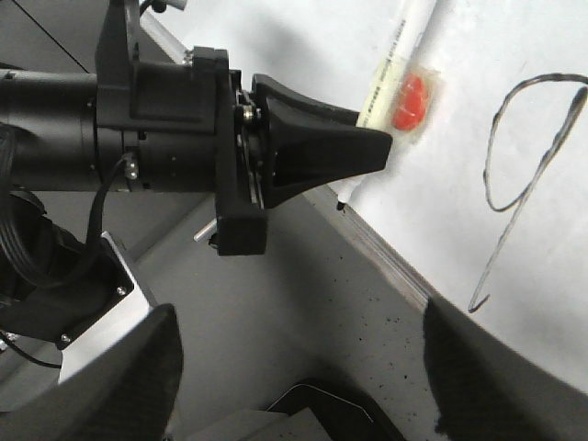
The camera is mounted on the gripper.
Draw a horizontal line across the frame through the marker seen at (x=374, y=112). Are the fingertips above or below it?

In the frame, the fingertips are below the marker seen at (x=374, y=112).

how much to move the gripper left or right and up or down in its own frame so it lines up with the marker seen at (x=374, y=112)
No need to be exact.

Move 4 cm to the right and 4 cm up.

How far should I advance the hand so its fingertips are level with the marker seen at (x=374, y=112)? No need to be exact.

Still 14 cm.

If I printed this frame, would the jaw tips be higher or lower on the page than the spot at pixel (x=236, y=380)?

In the frame, the jaw tips appear higher than the spot at pixel (x=236, y=380).

